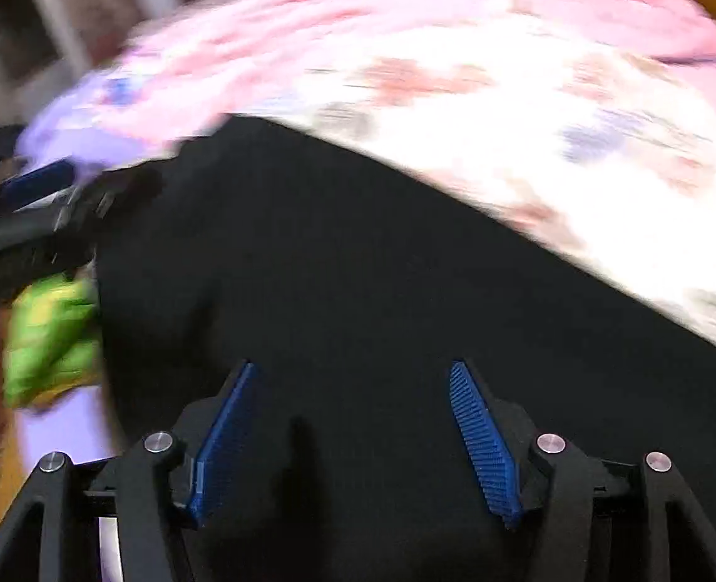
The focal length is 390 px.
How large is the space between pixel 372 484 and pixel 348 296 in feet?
0.281

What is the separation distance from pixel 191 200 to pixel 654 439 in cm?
28.9

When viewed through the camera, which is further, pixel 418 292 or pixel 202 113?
pixel 202 113

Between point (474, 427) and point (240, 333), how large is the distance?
0.402 feet

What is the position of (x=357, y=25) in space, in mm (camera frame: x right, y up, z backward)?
(1, 485, -591)

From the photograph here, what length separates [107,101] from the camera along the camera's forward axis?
0.562 meters

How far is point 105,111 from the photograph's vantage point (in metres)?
0.529

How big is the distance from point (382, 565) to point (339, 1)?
990 millimetres

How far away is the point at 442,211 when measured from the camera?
0.645 feet

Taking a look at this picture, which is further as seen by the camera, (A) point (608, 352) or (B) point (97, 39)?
(B) point (97, 39)

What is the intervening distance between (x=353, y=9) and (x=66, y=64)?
4387 mm

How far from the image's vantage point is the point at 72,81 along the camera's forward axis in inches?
119.62

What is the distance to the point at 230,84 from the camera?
49.1cm

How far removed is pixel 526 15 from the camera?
15.64 inches

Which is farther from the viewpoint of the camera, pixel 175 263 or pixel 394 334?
pixel 175 263

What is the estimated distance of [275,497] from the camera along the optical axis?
13.3 cm

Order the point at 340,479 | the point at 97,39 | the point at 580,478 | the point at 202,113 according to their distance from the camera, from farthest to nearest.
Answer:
the point at 97,39, the point at 202,113, the point at 340,479, the point at 580,478

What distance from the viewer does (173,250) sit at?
0.721 ft

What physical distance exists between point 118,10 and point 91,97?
3869 mm

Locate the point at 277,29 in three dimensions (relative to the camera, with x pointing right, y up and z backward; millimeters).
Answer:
(-162, 528, -644)

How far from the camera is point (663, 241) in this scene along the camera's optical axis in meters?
0.170

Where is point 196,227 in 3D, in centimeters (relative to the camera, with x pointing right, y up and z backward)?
(-10.1, 3.9, -22.7)

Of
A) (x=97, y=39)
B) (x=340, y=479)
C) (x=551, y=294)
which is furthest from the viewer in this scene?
(x=97, y=39)
